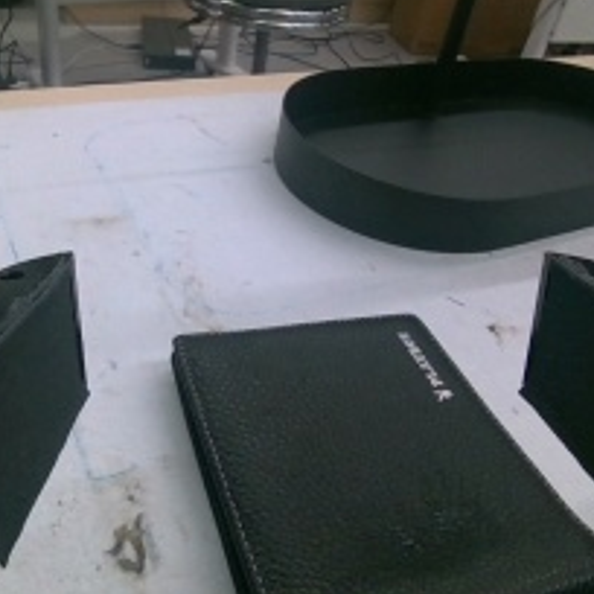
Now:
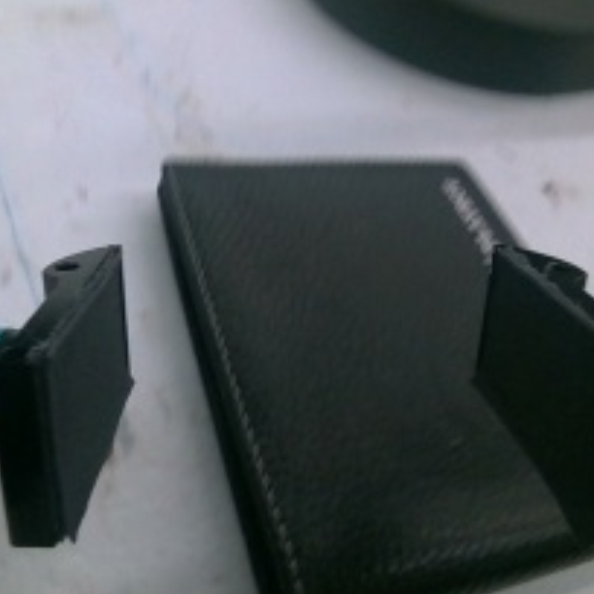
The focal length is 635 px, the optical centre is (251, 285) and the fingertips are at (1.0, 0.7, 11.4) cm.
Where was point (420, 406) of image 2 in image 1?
[380, 516]
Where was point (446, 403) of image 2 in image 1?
[401, 512]
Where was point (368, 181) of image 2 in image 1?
[334, 341]
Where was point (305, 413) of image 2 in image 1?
[288, 526]
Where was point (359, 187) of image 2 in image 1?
[327, 346]
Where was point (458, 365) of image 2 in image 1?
[411, 481]
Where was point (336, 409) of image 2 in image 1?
[312, 521]
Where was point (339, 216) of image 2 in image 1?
[312, 371]
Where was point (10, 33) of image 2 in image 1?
[52, 240]
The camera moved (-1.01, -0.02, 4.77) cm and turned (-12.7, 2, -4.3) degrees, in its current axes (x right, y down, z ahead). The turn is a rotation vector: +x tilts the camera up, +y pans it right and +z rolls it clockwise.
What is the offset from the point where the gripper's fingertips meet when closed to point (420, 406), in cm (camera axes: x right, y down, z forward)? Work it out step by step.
Same point in image 1: (380, 516)
Lens distortion: small
Without the rotation = (380, 516) rotated by (12.7, -2, 4.3) degrees = (339, 373)
Shift in x = 339 - 420 = -81 px
Pixels from centre = 339 - 251 = 88 px
Depth = (focal length * move right - pixels from centre * move ahead) / shift = (635 * (-1.01) - 88 * 4.77) / (-81) = (-641.35 - 419.76) / (-81) = -1061.11 / (-81) = 13.1 cm
Right of the camera = (x - centre x) * depth / focal length = (420 - 251) * 13.1 / 635 = 3.5 cm
Down from the camera = (y - centre y) * depth / focal length = (406 - 285) * 13.1 / 635 = 2.5 cm
Offset = (right, down, depth) - fingertips = (3.5, 2.5, 13.1) - (1.0, 0.7, 11.4) = (2.5, 1.8, 1.7) cm
If I closed now, would that point be between the fingertips? no
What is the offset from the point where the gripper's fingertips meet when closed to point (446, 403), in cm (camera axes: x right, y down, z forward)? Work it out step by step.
Same point in image 1: (401, 512)
Lens distortion: small
Without the rotation = (401, 512) rotated by (12.7, -2, 4.3) degrees = (359, 371)
Shift in x = 359 - 446 = -87 px
Pixels from centre = 359 - 251 = 108 px
Depth = (focal length * move right - pixels from centre * move ahead) / shift = (635 * (-1.01) - 108 * 4.77) / (-87) = (-641.35 - 515.16) / (-87) = -1156.51 / (-87) = 13.3 cm
Right of the camera = (x - centre x) * depth / focal length = (446 - 251) * 13.3 / 635 = 4.1 cm
Down from the camera = (y - centre y) * depth / focal length = (403 - 285) * 13.3 / 635 = 2.5 cm
Offset = (right, down, depth) - fingertips = (4.1, 2.5, 13.3) - (1.0, 0.7, 11.4) = (3.1, 1.8, 1.9) cm
If I closed now, would that point be between the fingertips? no
